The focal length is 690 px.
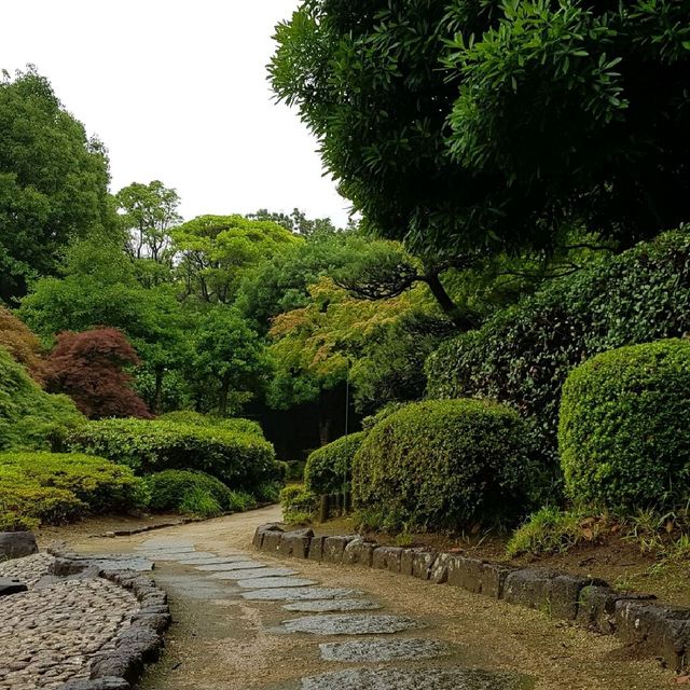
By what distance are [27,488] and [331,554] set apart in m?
5.27

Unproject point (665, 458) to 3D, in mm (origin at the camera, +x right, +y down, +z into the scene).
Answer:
(1882, 667, 4031)

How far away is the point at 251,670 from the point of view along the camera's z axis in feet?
9.57

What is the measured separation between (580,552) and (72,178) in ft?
80.0

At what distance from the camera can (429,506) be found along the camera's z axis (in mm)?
5539

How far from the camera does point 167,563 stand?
253 inches

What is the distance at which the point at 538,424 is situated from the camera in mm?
6027

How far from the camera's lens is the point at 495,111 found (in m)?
4.71

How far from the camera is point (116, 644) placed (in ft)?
9.86

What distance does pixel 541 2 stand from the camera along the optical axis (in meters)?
4.20

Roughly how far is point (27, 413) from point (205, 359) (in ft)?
23.7

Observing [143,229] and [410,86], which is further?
[143,229]

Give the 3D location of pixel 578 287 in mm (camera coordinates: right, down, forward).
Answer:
(1965, -486, 5785)

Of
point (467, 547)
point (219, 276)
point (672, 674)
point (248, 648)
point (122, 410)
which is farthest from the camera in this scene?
point (219, 276)

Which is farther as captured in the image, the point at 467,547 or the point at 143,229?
the point at 143,229

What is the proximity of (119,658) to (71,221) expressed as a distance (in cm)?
2447

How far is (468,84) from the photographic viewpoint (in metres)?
5.05

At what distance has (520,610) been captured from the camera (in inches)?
149

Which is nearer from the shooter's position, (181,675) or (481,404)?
(181,675)

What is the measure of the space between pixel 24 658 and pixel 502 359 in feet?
15.8

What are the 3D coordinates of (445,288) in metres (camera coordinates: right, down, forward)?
(1.47, -0.82, 10.02)

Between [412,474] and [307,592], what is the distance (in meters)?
1.48

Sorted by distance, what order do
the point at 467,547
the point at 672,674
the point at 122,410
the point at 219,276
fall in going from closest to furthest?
1. the point at 672,674
2. the point at 467,547
3. the point at 122,410
4. the point at 219,276
